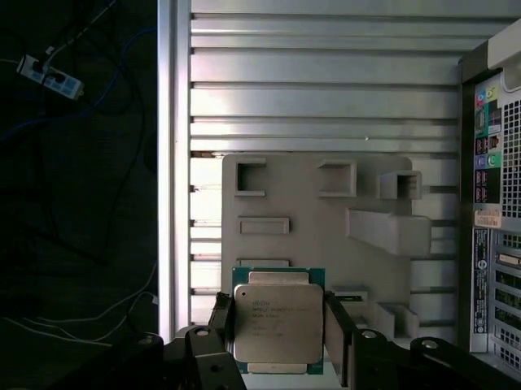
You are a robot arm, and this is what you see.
Relative to where the cpu is in the frame, is the power strip up or down?
Options: up | down
up
When the power strip is moved to the grey fixture tray @ x=309, y=204, does it go right or left in the photo?
Options: right | left
right
Would a person carrying the power strip over to the cpu have to move it toward the right or the left side of the photo?
Options: left | right
right
To place the grey fixture tray @ x=309, y=204 at the power strip, would a person move it down or up in the picture?
Options: down | up
up
width of the power strip more than 200 mm?
Options: No | Yes
No
What is the depth of the power strip relative to the cpu, as seen from the camera: closer or farther?
Options: farther | closer
farther
Which way, closer to the camera or farther from it, must the power strip be carried to arrive at the grey fixture tray @ x=309, y=204?
Options: closer | farther
closer
